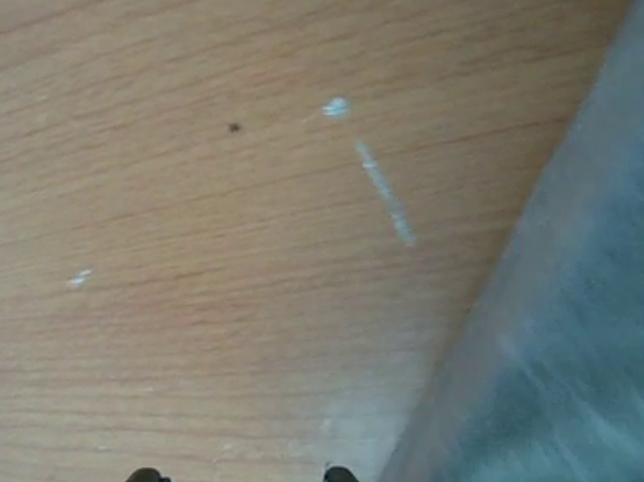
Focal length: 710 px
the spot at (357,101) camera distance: 138 millimetres
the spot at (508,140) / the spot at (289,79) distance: 44 millimetres
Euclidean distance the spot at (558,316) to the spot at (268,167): 70 millimetres
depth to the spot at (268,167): 151 millimetres
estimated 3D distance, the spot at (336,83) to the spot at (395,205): 27 millimetres
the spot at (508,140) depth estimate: 130 millimetres
